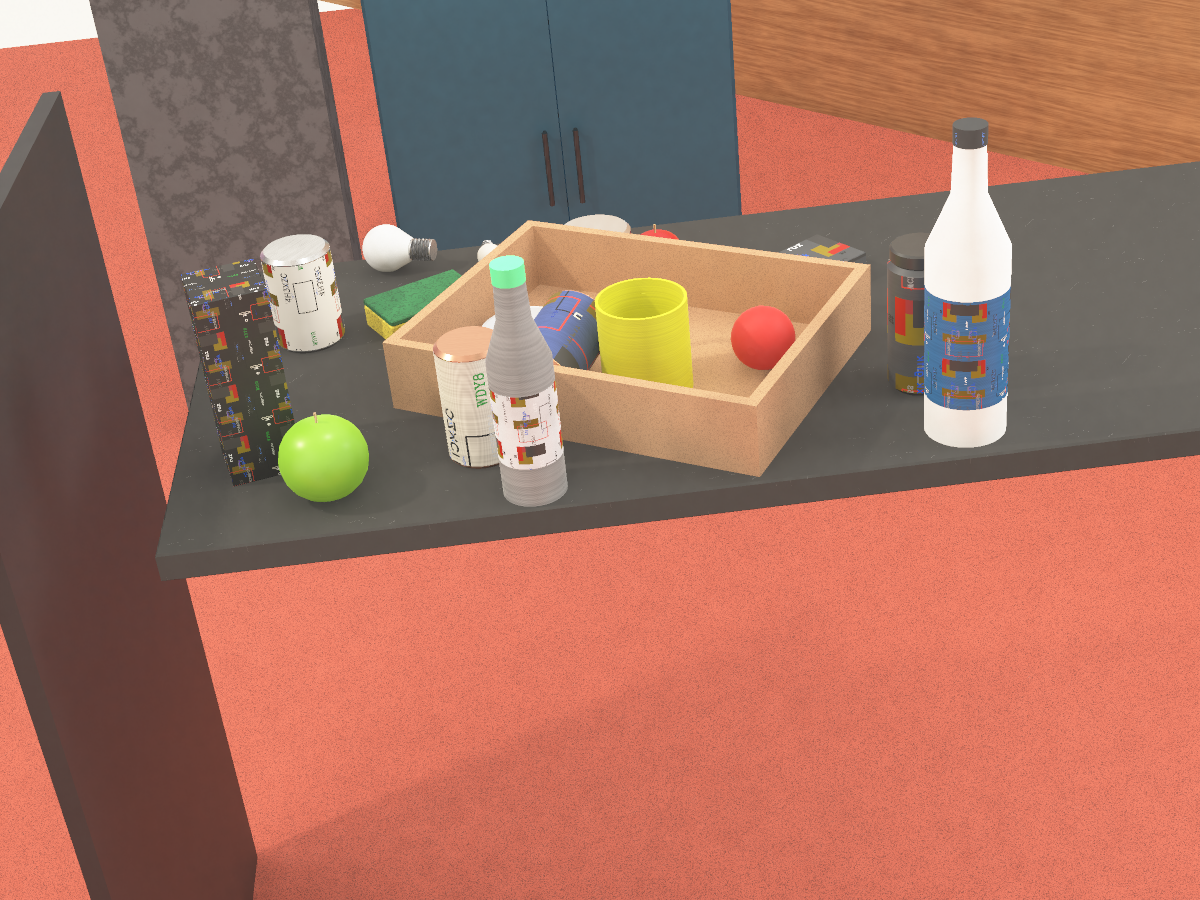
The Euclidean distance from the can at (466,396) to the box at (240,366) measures 0.21 meters.
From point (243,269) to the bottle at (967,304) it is 0.66 meters.
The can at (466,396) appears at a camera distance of 1.65 meters.
